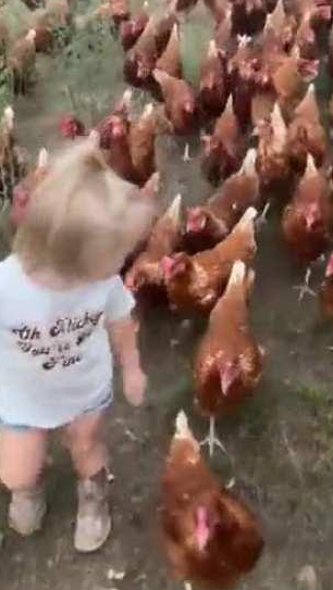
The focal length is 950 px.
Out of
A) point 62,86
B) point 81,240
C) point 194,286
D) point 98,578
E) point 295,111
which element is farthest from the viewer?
point 62,86

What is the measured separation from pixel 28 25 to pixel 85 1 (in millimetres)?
858

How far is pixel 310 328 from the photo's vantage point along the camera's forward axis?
2697 mm

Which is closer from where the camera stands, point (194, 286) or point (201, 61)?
point (194, 286)

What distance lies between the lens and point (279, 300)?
2.81 m

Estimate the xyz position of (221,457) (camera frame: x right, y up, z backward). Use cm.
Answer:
(13, -39, -226)

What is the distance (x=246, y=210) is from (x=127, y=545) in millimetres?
1030

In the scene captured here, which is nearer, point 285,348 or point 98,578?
point 98,578

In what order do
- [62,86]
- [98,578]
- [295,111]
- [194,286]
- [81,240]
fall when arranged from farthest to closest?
[62,86]
[295,111]
[194,286]
[98,578]
[81,240]

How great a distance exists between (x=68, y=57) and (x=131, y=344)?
2.55 m

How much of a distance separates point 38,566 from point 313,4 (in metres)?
2.87

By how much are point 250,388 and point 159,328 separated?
0.52 m

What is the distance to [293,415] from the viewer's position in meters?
2.40

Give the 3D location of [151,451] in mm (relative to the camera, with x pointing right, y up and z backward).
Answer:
(-36, -379, -2299)

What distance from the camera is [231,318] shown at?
2.19m

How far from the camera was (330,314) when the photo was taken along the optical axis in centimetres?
246

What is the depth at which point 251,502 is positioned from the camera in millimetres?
2163

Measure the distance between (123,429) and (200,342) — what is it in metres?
0.31

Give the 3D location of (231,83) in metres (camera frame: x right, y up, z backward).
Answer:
(0.23, 0.76, -3.37)

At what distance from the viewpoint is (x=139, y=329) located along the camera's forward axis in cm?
263

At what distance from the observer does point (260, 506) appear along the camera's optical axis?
2.15 metres

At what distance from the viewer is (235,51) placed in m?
3.62

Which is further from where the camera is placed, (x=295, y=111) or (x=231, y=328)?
(x=295, y=111)
